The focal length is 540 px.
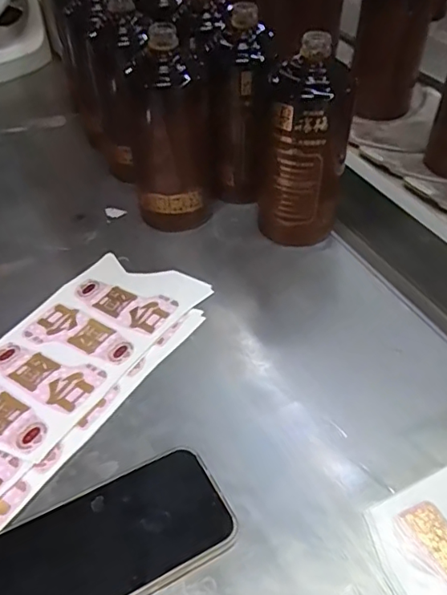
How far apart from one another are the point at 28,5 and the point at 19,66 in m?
0.103

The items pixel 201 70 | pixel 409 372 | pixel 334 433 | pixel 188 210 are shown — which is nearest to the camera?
pixel 334 433

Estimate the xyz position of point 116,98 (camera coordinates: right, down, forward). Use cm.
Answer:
(-11.4, -21.3, 58.1)

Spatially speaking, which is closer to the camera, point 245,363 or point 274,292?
point 245,363

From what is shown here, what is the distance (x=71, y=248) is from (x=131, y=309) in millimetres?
118

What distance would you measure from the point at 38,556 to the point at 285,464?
0.172 meters

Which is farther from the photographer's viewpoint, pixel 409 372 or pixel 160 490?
pixel 409 372

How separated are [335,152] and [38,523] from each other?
0.383m

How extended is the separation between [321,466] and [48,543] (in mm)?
188

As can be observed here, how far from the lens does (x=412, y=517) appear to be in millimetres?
360

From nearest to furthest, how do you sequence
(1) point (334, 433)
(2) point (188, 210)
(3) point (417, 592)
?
(3) point (417, 592) → (1) point (334, 433) → (2) point (188, 210)

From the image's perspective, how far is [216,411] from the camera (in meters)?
0.415

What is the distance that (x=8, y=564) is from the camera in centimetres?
32.0

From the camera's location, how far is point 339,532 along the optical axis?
1.154 ft

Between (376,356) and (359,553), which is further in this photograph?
(376,356)

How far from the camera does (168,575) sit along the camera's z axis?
322 mm

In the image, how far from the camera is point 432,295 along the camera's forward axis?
0.547 metres

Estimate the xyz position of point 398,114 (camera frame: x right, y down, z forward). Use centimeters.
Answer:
(22.0, -23.0, 69.2)

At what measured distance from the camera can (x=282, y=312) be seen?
19.85 inches

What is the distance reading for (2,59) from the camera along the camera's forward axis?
78.4 centimetres

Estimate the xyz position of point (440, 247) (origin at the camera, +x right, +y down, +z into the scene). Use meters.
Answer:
(0.215, -0.050, 0.545)

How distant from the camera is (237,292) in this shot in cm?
51.7

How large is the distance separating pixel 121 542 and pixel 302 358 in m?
0.210
